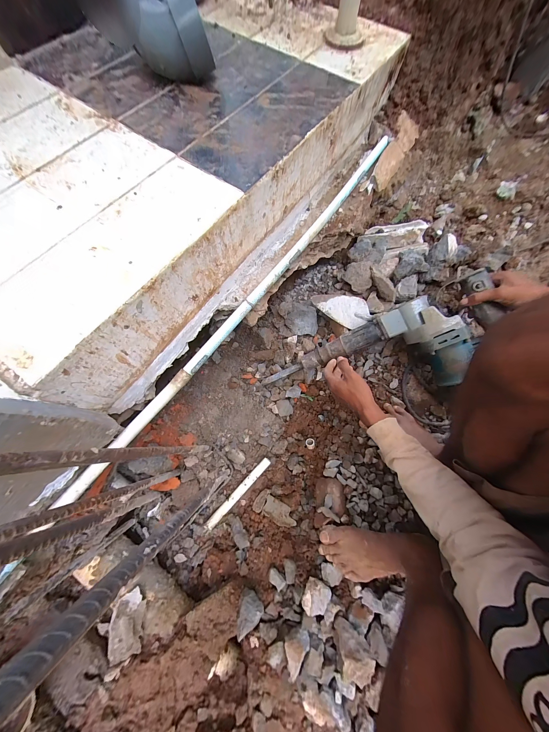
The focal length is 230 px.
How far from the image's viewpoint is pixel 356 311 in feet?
2.07

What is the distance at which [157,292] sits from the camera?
0.34m

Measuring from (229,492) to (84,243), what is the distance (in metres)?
0.59

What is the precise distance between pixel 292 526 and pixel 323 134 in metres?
0.84

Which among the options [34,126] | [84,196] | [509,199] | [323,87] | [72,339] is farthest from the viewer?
[509,199]

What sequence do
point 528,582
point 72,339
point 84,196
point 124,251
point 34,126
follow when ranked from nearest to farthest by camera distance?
point 528,582, point 72,339, point 124,251, point 84,196, point 34,126

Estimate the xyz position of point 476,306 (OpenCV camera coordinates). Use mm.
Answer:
(409, -120, 468)

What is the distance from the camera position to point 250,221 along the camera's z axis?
43.0cm

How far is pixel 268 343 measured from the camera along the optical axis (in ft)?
2.14

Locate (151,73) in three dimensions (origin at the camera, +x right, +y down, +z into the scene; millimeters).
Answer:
(-253, -599, 474)

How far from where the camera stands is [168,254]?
0.33 metres

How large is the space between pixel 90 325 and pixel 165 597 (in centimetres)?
53.1

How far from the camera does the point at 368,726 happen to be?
0.37m

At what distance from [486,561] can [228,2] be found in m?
1.28

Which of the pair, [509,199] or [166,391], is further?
[509,199]

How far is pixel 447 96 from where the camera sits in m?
0.68

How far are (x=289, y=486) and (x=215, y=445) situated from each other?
219mm

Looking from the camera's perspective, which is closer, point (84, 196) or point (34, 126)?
point (84, 196)

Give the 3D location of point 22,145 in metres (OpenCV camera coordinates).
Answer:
(-0.436, -0.381, 0.400)

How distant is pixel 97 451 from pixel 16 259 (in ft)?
1.10

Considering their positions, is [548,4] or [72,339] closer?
[72,339]

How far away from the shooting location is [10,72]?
47.5 centimetres

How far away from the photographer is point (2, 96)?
1.471ft
